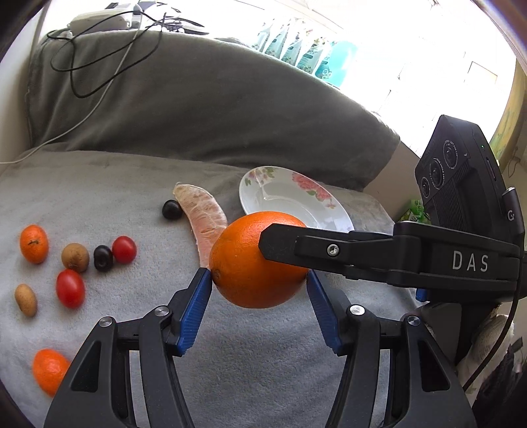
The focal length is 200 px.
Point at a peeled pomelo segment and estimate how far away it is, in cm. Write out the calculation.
Location: (204, 217)
Edges: (191, 226), (224, 214)
Size in the image = √((224 − 191)² + (226 − 214)²) = 35 px
True size ≈ 3.8 cm
Distance = focal length × true size / size in the image = 200 × 3.8 / 35 = 21.7 cm
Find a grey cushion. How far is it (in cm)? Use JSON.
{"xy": [263, 362], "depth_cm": 13.9}
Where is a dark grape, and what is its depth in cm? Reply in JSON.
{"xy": [103, 258], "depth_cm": 13.6}
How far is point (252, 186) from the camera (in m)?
0.271
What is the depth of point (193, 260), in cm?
18.9
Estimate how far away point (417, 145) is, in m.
1.437
